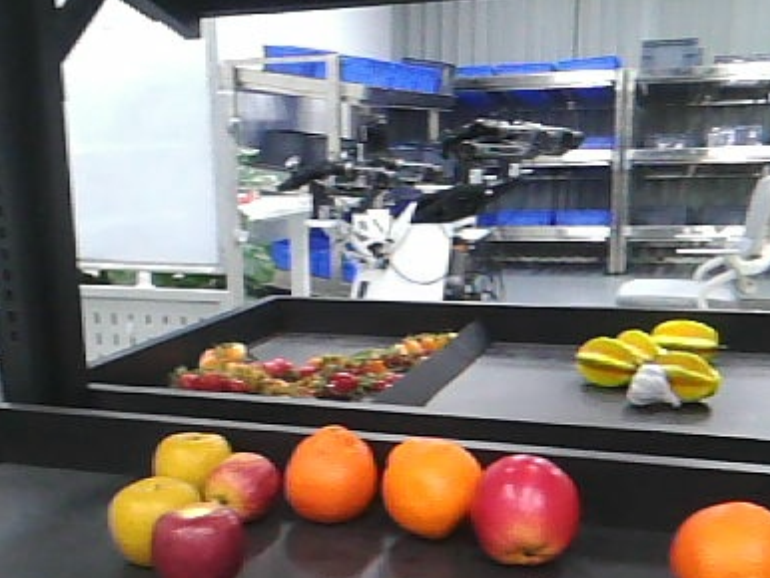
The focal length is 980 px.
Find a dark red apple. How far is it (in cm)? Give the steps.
Location: (200, 539)
Edges: (152, 550), (244, 550)
Apparent span = 244 - 152 = 92 px
True span ≈ 7.5 cm
Depth = focal length · true span / apparent span = 980 · 7.5 / 92 = 79.9 cm
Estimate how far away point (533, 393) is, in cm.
145.9
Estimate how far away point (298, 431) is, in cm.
105.6
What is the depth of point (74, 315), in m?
1.223
